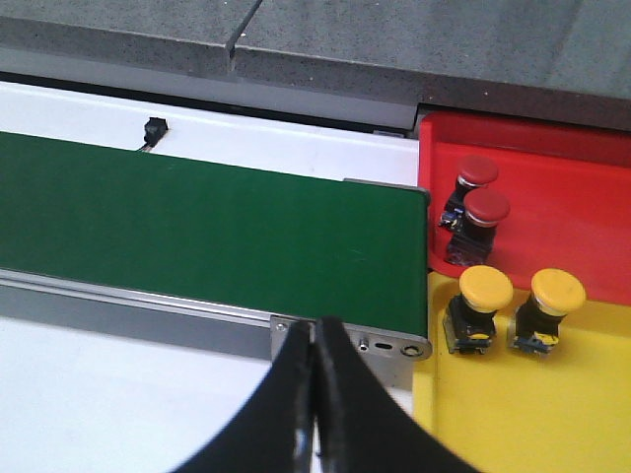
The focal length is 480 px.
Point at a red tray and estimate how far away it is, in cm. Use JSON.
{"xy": [564, 179], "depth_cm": 55.5}
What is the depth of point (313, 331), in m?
0.106
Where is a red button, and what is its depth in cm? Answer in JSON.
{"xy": [476, 169], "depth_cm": 44.4}
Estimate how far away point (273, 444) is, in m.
0.066
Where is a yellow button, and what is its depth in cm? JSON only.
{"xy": [485, 286], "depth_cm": 35.3}
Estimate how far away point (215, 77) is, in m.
0.597
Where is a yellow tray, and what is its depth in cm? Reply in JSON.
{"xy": [514, 411], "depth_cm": 36.7}
